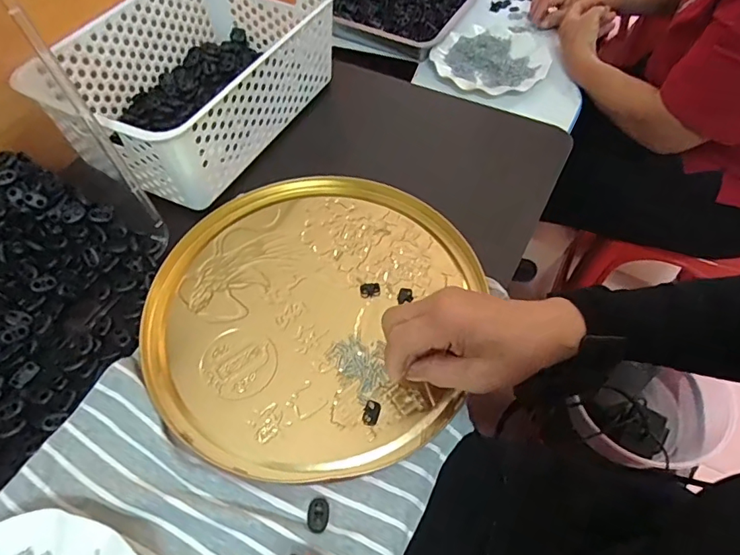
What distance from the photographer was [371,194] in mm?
522

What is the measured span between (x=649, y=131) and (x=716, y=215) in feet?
0.761

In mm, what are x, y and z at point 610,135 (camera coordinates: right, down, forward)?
(364, -215, 761)

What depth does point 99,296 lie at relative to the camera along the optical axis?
45.4 centimetres

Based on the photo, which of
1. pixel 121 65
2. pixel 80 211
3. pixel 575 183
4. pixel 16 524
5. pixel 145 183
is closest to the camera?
pixel 16 524

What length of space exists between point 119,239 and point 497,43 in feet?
2.264

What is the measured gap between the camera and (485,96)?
0.784 m

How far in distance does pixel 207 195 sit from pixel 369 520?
0.346m

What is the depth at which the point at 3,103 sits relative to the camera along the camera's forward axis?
49.2 cm

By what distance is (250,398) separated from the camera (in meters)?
0.404

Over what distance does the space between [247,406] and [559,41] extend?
0.811 m

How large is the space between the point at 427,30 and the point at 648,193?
0.469m

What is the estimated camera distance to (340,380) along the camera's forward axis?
411mm

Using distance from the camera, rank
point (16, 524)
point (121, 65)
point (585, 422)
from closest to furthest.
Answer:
point (16, 524) < point (121, 65) < point (585, 422)

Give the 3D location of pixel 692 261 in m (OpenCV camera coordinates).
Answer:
(0.593, -0.029, 0.924)

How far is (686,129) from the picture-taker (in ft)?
2.228

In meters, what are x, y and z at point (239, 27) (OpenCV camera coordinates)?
(-0.177, -0.339, 0.681)

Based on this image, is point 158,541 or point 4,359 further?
point 4,359

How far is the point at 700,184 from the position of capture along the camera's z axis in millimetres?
787

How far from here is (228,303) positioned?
455 millimetres

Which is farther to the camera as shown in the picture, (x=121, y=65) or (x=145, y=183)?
(x=121, y=65)
